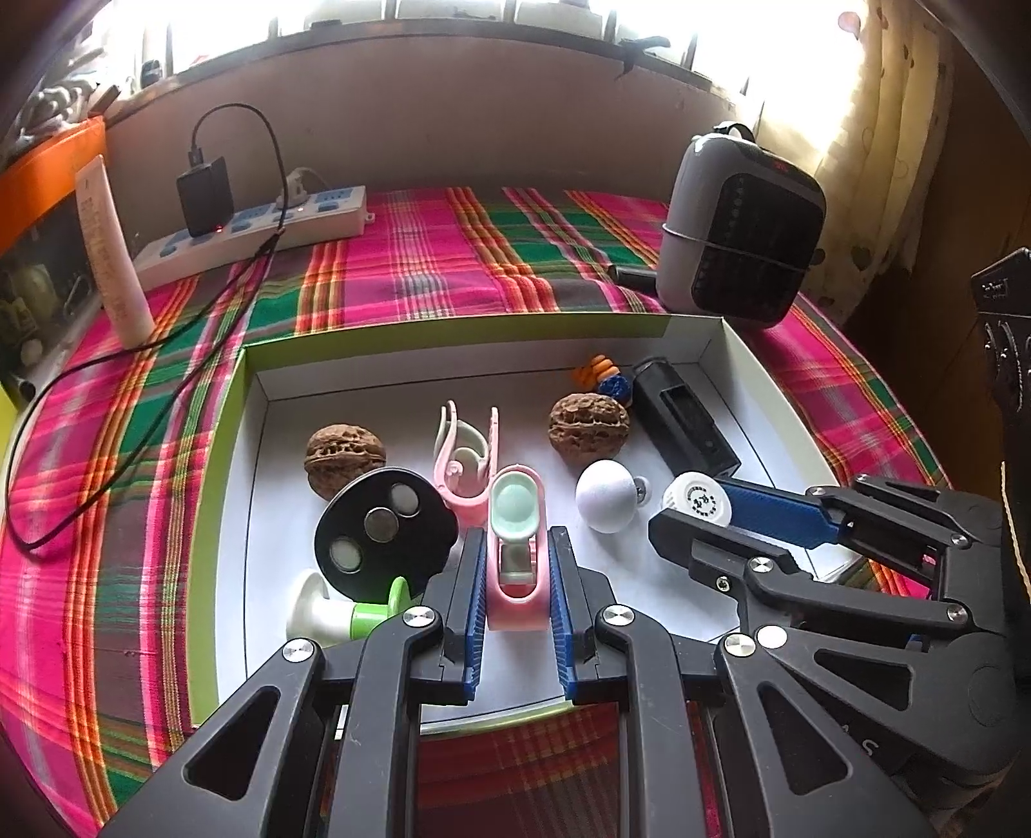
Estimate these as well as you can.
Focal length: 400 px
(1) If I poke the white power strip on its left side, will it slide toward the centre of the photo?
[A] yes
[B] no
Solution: A
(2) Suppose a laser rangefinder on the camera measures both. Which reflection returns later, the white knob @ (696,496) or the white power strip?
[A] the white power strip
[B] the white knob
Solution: A
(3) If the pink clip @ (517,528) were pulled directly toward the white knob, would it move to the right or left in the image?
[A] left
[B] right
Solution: B
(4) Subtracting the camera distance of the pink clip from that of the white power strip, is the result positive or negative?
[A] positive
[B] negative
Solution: A
